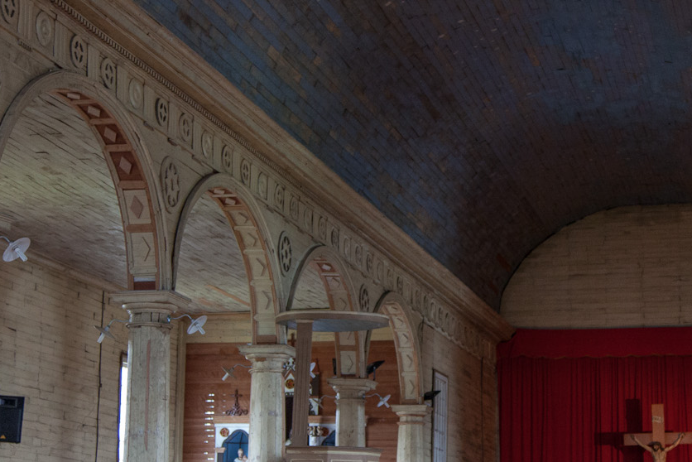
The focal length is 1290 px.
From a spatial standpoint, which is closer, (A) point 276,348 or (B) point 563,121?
(A) point 276,348

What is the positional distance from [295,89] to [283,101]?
23 cm

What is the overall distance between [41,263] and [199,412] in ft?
15.9

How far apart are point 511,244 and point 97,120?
1301cm

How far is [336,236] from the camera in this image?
1561 centimetres

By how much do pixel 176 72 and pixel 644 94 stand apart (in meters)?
8.43

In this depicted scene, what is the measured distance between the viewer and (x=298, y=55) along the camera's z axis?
44.1 feet

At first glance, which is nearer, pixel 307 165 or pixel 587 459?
pixel 307 165

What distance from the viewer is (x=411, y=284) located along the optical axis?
1850 cm

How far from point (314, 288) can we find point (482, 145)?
320 centimetres

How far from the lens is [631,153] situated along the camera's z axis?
67.3 feet

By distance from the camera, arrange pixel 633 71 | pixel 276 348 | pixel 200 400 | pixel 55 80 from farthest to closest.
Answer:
1. pixel 200 400
2. pixel 633 71
3. pixel 276 348
4. pixel 55 80

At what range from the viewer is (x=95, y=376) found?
18.5m

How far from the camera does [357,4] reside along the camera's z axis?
1348cm

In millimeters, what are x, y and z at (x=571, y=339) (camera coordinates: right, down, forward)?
(4066, 1960, 22976)

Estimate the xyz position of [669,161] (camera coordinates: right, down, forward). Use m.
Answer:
(5.25, -1.14, 20.69)

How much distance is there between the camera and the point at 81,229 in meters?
16.2

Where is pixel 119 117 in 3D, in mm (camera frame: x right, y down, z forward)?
(-1796, -895, 10518)

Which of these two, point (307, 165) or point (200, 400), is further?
point (200, 400)

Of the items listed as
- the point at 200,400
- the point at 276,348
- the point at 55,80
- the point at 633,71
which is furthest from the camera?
the point at 200,400

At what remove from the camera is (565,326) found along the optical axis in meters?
23.2

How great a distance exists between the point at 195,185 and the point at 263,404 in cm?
284

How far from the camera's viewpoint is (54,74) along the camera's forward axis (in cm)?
959
